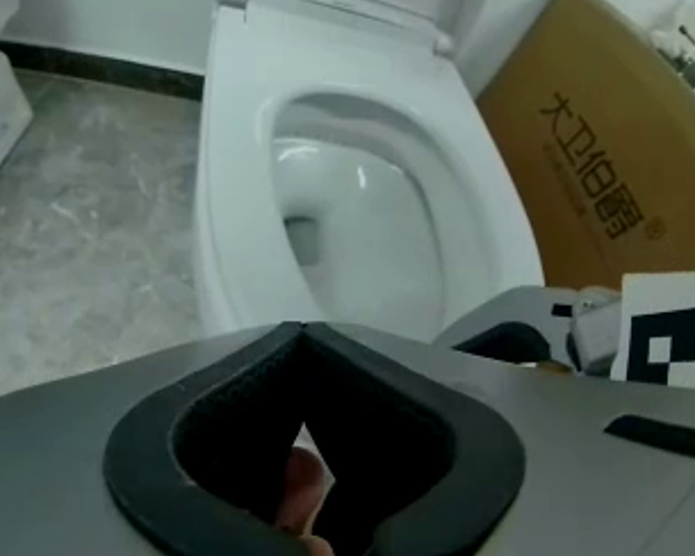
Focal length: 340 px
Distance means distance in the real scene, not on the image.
Prompt: How far is pixel <363, 126> to pixel <372, 238>? Round it. Answer in a sentence.
Response: I'd say 17 cm.

Prompt: What's the distance from my viewpoint to pixel <7, 26>? Round it. Answer in a sentence.
Response: The depth is 44 cm.

Prompt: How far into the scene is the bowl at <342, 176>, counting from the camera? Round it. Answer in a sentence.
Response: It's 53 cm away.

